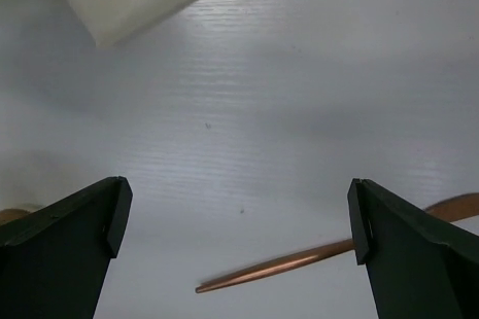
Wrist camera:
the utensil at (465, 206) left or right of hand - right
the utensil at (465, 206) depth value - 24.1 cm
